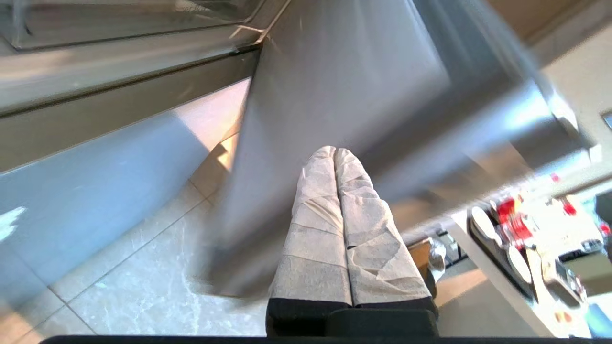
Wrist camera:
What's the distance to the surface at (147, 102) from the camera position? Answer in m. It's roughly 0.485 metres from the lens.
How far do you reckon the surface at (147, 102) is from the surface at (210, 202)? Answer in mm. Roughly 955 millimetres.
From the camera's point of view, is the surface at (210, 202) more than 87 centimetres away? Yes.
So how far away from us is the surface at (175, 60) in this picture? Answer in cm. That's 55.4 centimetres.
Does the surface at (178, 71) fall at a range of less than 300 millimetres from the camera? No.
